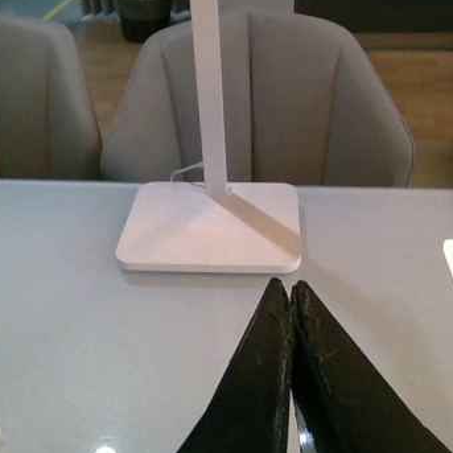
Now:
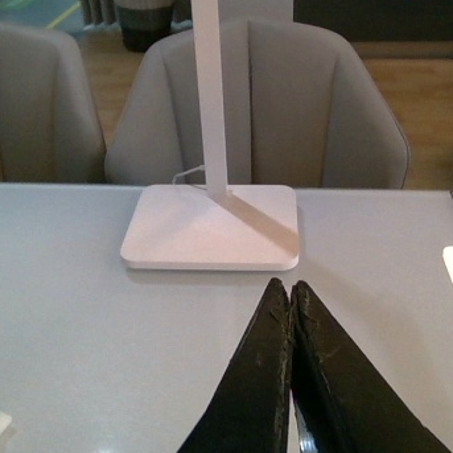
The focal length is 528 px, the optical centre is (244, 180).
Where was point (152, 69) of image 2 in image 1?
[150, 62]
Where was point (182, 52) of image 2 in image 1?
[181, 44]
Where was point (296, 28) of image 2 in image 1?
[298, 19]
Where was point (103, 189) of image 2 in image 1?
[99, 186]
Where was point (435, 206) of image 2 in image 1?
[441, 205]
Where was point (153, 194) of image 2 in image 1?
[150, 192]
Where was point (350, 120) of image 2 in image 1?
[353, 115]
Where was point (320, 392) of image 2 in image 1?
on the gripper
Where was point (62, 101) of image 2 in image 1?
[57, 94]
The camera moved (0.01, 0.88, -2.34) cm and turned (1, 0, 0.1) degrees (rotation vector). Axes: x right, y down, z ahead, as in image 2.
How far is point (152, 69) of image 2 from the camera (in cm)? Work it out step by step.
Same point in image 1: (150, 62)
Lens distortion: small
With the camera's turn undone = (150, 62) rotated by (-1, 0, -0.1) degrees = (150, 72)
Disparity in y = 72 - 69 = 3 px, too small to triangulate
Depth ≈ 88.6 cm
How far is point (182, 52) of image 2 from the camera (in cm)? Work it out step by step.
Same point in image 1: (181, 44)
Lens distortion: small
With the camera's turn undone = (181, 44) rotated by (-1, 0, -0.1) degrees = (181, 54)
Disparity in y = 54 - 52 = 2 px, too small to triangulate
Depth ≈ 87.5 cm
